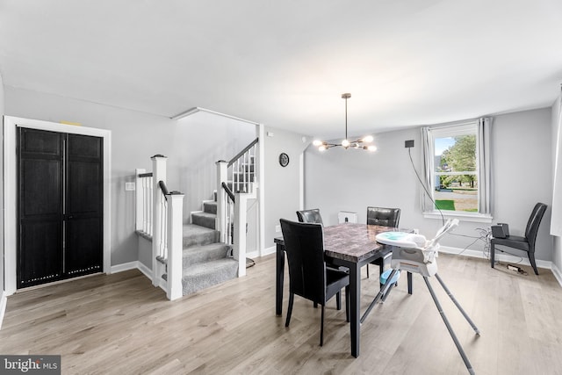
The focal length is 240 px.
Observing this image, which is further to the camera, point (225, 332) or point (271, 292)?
point (271, 292)

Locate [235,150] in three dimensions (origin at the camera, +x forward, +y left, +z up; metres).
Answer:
(5.37, 1.00, 0.82)

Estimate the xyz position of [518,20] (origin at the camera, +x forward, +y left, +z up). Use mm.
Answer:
(1677, -1646, 1156)

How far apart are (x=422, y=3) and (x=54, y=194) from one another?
427 centimetres

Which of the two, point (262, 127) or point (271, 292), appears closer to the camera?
point (271, 292)

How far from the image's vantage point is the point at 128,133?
3.65m

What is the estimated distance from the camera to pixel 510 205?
3898mm

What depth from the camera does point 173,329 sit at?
85.7 inches

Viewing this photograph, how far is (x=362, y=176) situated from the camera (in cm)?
541

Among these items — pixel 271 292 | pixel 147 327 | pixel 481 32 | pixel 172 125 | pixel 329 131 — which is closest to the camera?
pixel 481 32

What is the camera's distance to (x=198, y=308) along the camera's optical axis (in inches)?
100

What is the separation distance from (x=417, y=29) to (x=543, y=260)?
419 cm

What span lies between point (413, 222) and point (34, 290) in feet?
19.5

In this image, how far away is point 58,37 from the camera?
1.88 metres

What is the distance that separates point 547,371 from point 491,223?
9.82 ft

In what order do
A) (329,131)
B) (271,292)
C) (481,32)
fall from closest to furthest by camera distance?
1. (481,32)
2. (271,292)
3. (329,131)

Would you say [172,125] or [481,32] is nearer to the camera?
[481,32]

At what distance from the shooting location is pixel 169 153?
408 centimetres

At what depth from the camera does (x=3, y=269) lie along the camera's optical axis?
2.69 meters

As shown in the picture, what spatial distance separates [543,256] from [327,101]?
4.03 meters

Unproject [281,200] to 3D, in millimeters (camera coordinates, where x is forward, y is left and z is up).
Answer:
(4848, -9, -264)

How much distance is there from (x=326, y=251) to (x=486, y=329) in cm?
161

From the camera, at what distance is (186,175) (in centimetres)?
435
